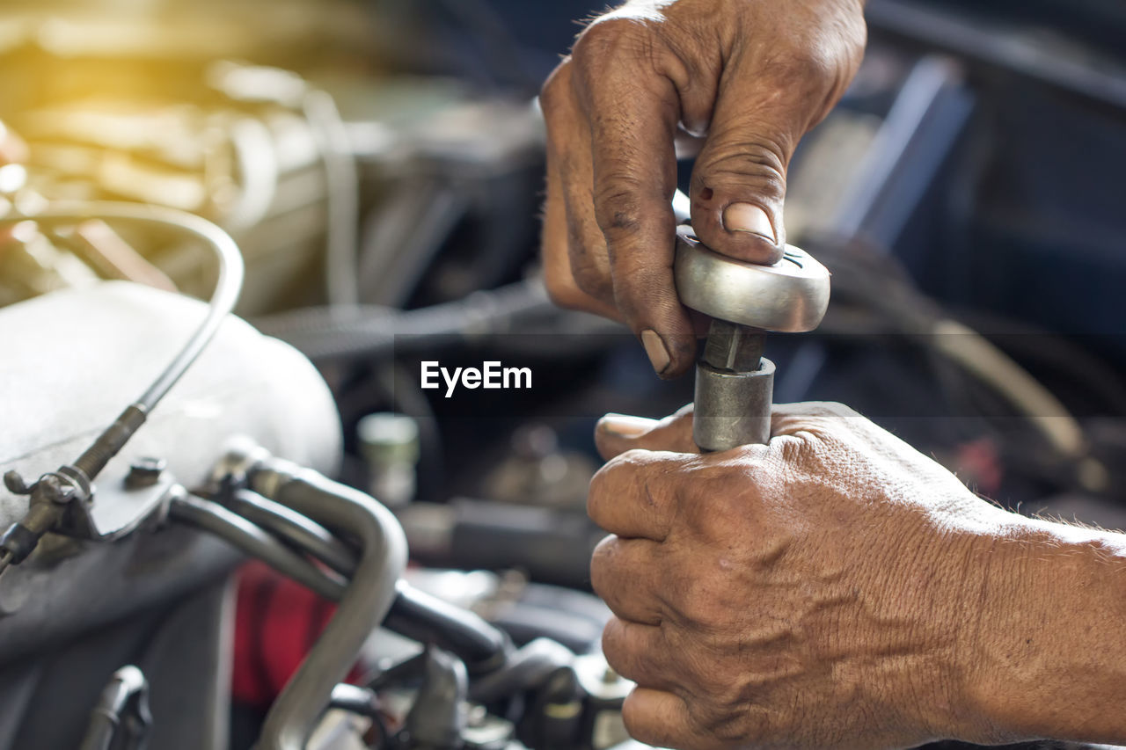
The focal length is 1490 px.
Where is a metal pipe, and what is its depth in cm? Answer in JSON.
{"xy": [253, 542], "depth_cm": 53.7}
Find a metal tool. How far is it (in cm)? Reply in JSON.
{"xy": [742, 332], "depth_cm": 49.3}
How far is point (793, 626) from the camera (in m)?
0.501
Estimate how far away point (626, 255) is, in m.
0.516
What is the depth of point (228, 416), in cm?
57.1
